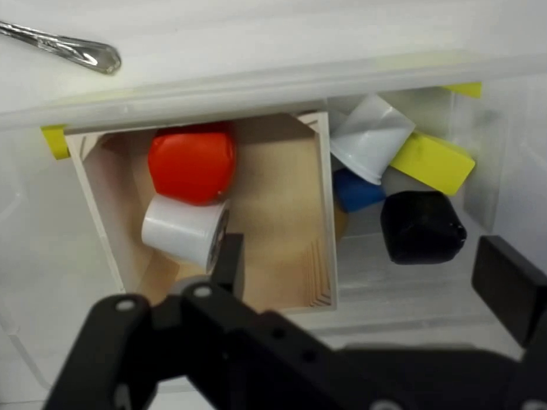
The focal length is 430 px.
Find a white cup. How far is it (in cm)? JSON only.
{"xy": [369, 138], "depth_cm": 26.6}
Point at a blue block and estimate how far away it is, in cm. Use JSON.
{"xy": [358, 193], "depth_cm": 31.6}
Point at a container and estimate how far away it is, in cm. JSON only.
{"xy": [30, 236], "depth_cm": 35.9}
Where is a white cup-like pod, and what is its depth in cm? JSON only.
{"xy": [183, 227], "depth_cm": 26.1}
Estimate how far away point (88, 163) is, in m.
0.225
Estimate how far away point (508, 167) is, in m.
0.290
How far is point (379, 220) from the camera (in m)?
0.351
